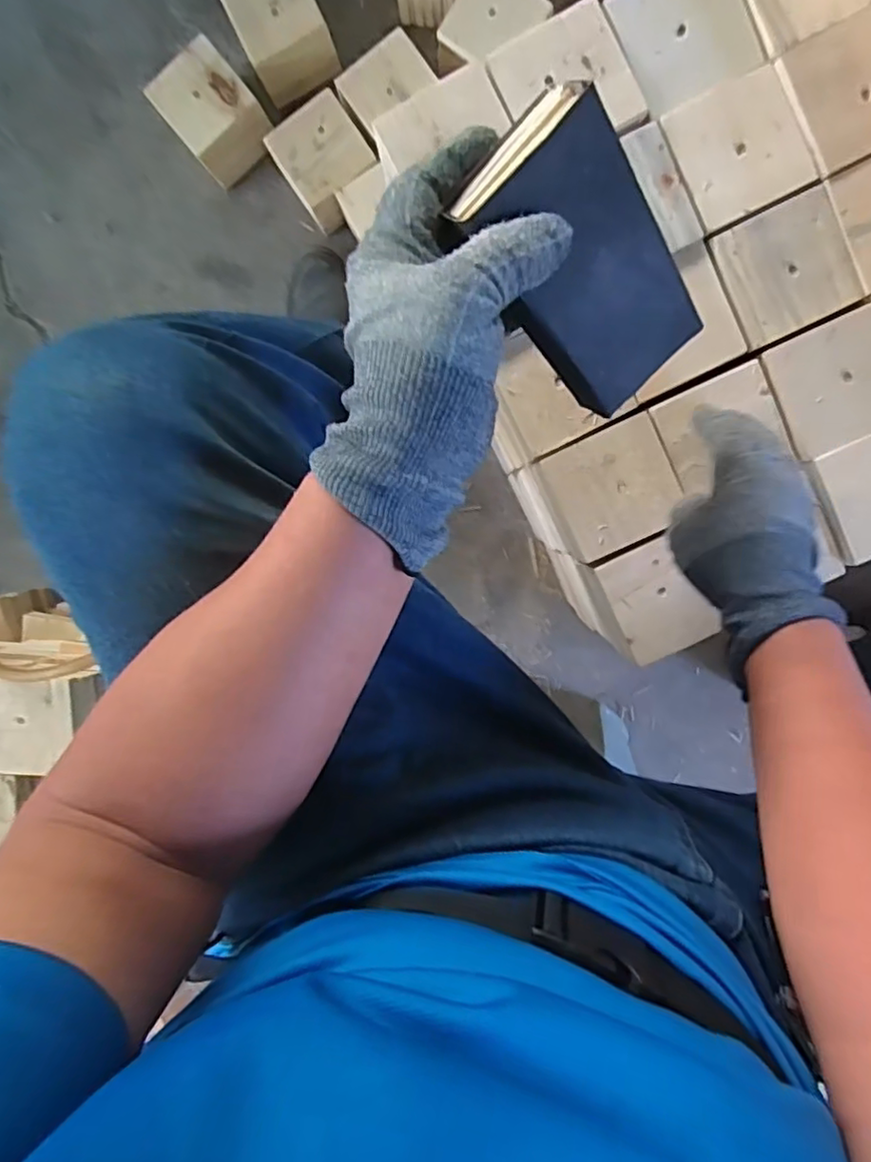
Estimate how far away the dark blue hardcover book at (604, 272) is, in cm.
31.0
